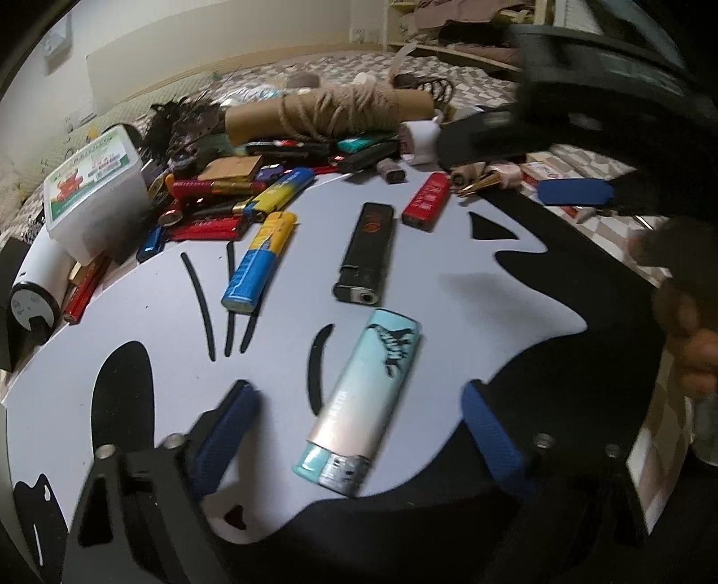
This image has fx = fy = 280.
| more distant: the spot at (370, 519) or the spot at (492, 310) | the spot at (492, 310) |
| more distant: the spot at (409, 96) or the spot at (428, 295) | the spot at (409, 96) |
| more distant: the spot at (258, 246) or the spot at (443, 329) | the spot at (258, 246) |
| depth to the spot at (476, 274) | 6.0 inches |
